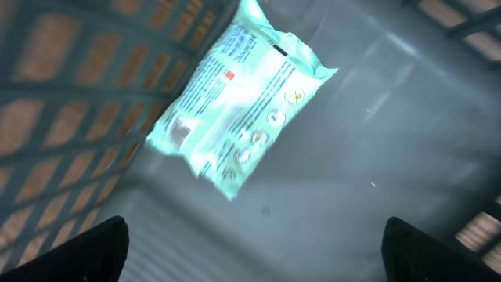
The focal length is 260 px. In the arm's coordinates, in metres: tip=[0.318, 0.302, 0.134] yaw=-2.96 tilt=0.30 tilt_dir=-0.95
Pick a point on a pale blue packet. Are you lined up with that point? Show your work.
Pale blue packet: at (260, 75)
Going straight down, the gripper lands at: (268, 155)
Gap right in the image ≈ -0.006 m
Gap up in the image ≈ 0.063 m
Image right, in the arm's axes = (cos(yaw), sin(yaw)) = (cos(-2.96), sin(-2.96)) = (-0.984, -0.181)
Image up, in the arm's axes = (-sin(yaw), cos(yaw)) = (0.181, -0.984)
Move = gap right × image right + gap up × image up = -0.006 × (-0.984, -0.181) + 0.063 × (0.181, -0.984) = (0.017, -0.061) m
New position = tip + move = (0.318, 0.302) + (0.017, -0.061) = (0.335, 0.241) m
Distance to move = √(0.017² + (-0.061)²) = 0.063 m
Lined up (within 0.02 m)? 0.063 ≥ 0.02, so no
